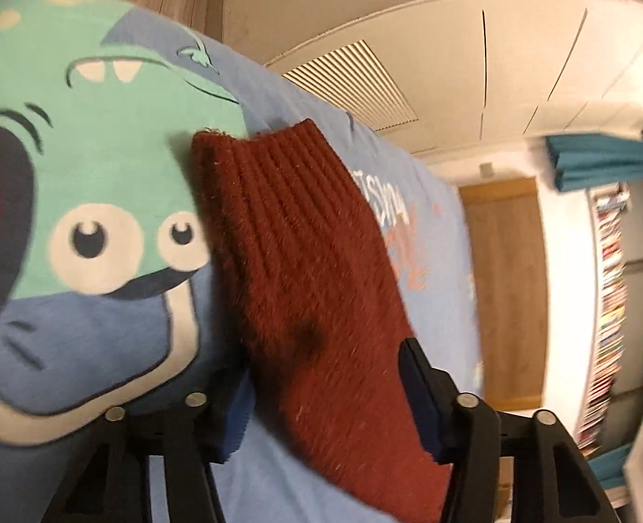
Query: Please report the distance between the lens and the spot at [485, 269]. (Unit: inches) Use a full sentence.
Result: Measured from the camera, the spot at [485, 269] is 60 inches away.
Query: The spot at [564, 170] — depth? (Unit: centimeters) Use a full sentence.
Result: Looking through the camera, the spot at [564, 170] is about 120 centimeters away.
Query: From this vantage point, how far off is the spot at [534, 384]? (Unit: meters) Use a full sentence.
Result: The spot at [534, 384] sits 1.40 meters from the camera.
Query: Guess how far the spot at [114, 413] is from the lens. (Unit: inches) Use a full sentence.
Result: In this image, the depth of the spot at [114, 413] is roughly 2 inches.
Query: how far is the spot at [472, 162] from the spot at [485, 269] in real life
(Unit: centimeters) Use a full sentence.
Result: The 3D distance between the spot at [485, 269] and the spot at [472, 162] comes to 67 centimeters.
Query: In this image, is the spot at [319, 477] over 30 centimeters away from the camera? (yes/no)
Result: No
